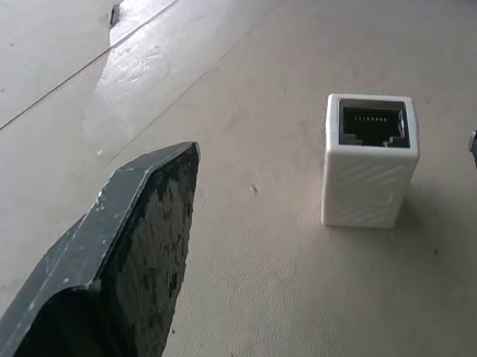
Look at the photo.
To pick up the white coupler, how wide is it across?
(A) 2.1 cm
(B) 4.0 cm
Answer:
A
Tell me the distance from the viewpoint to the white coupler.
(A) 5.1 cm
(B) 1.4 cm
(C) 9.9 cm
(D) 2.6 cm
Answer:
C
